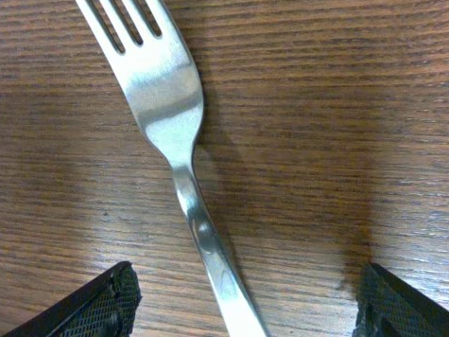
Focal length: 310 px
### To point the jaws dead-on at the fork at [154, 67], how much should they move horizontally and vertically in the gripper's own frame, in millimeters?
Go 29 millimeters to the left and 59 millimeters up.

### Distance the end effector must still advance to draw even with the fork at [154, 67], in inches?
About 1.2 inches, forward only.

